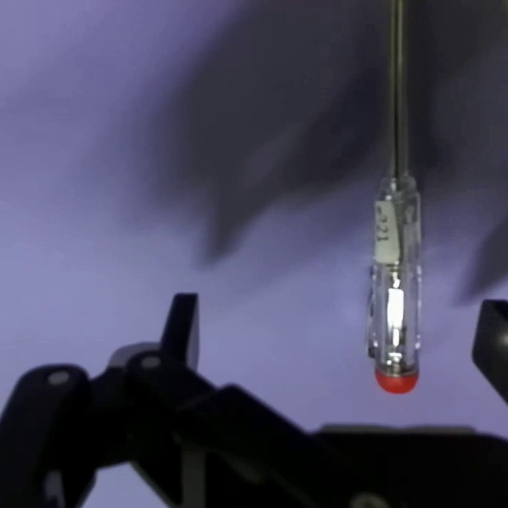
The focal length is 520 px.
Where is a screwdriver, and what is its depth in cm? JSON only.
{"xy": [396, 282], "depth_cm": 17.3}
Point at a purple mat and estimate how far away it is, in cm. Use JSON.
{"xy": [1, 176], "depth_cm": 18.7}
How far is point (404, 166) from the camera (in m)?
0.166
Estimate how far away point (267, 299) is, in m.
0.192
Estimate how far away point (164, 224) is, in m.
0.185
